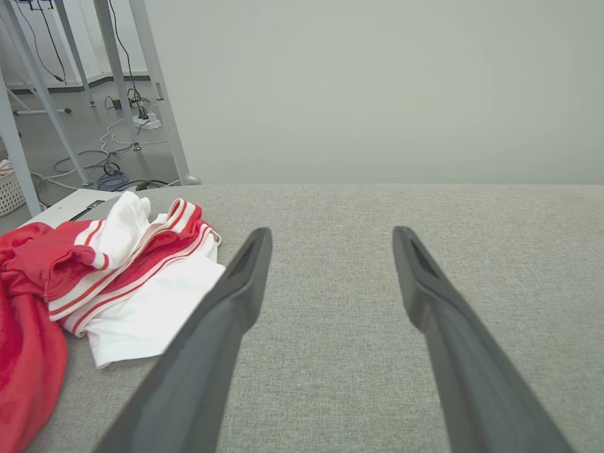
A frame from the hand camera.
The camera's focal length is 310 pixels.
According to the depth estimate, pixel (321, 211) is 39 cm from the camera.
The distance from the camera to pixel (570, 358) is 22 cm.
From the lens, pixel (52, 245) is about 25 cm away.
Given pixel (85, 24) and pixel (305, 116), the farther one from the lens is pixel (85, 24).
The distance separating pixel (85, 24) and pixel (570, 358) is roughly 331 cm.
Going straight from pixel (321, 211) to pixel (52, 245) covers 27 cm.
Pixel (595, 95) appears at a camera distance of 54 cm.
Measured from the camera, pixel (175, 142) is 71 cm away.
